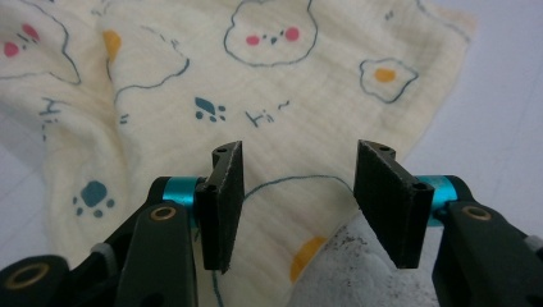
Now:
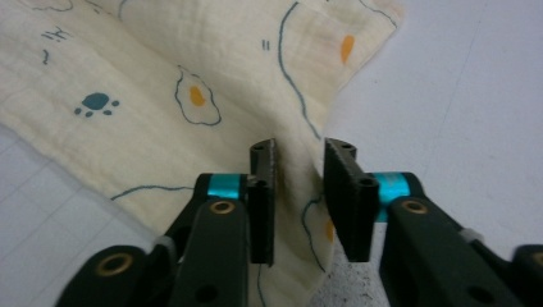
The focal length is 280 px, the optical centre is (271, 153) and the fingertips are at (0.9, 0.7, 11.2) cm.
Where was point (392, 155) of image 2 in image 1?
[460, 169]
